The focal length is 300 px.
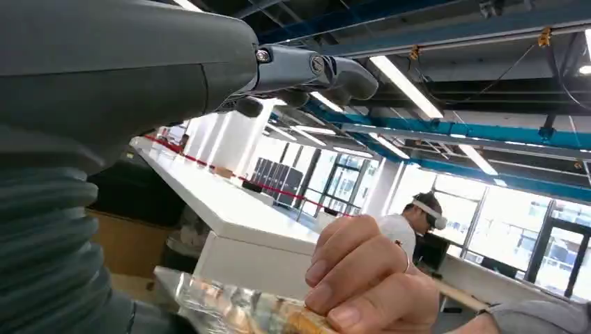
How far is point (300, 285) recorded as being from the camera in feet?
1.243
